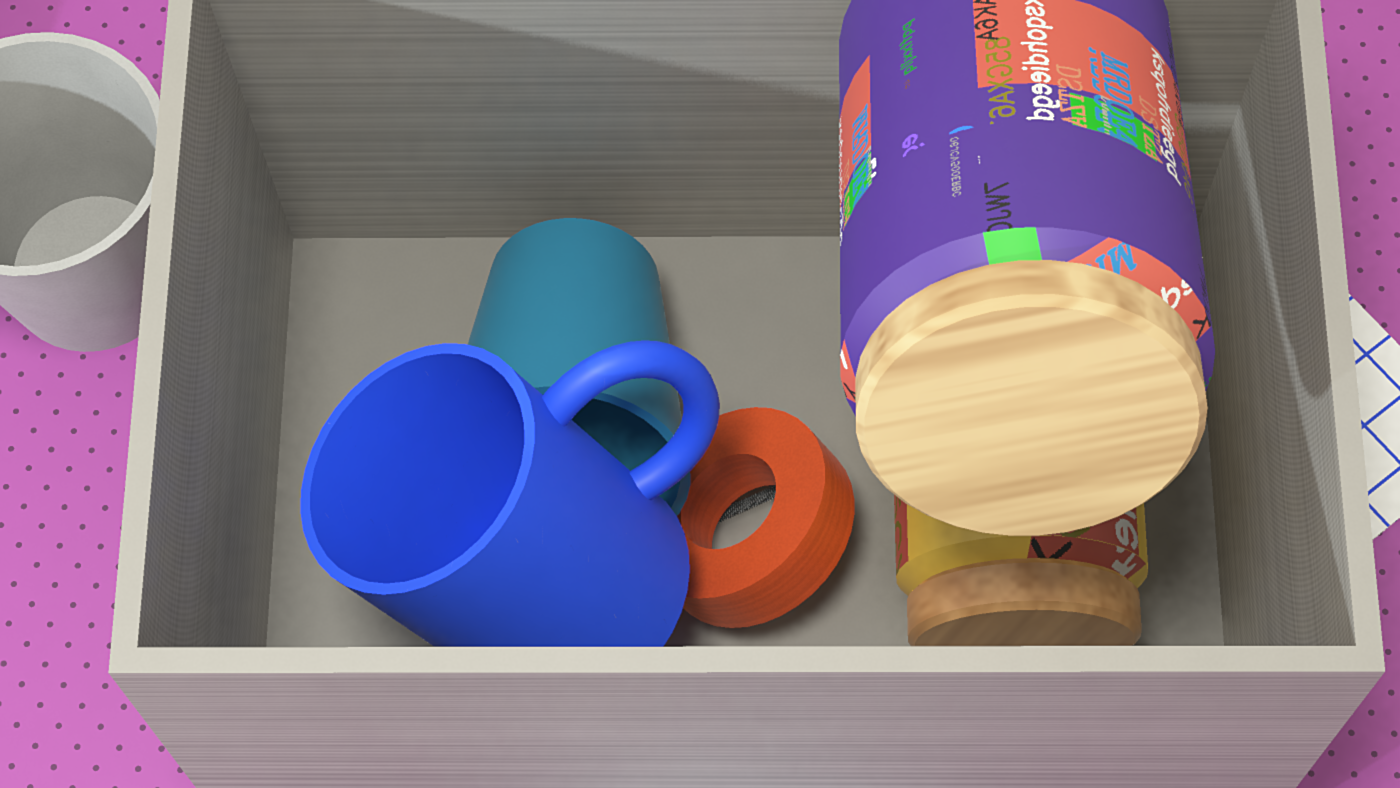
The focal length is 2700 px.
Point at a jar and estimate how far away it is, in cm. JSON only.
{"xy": [1019, 258], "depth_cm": 60.9}
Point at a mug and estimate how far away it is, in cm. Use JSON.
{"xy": [457, 471], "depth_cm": 76.7}
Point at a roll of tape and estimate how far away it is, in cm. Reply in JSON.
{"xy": [789, 530], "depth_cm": 77.7}
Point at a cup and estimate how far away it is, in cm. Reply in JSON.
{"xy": [74, 188], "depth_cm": 86.8}
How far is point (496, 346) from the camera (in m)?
0.77
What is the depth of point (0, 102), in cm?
82.2
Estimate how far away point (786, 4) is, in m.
0.73
